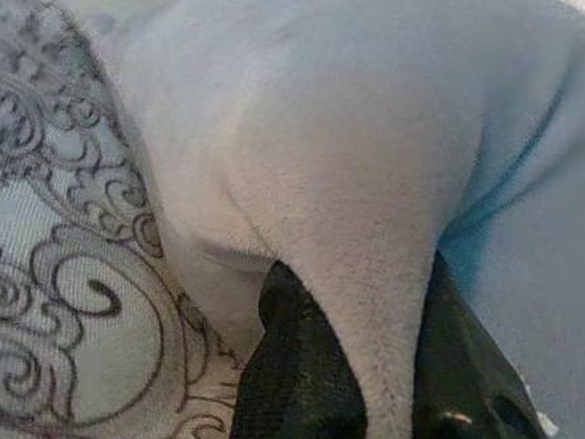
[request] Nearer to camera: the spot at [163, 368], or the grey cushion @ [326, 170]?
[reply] grey cushion @ [326, 170]
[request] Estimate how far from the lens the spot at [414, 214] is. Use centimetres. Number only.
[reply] 7.2
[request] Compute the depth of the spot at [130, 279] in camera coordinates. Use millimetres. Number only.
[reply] 148
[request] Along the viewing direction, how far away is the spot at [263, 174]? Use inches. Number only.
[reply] 3.1
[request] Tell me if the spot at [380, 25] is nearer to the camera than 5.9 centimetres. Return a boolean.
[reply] false
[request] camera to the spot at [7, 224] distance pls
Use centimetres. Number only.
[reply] 14.2
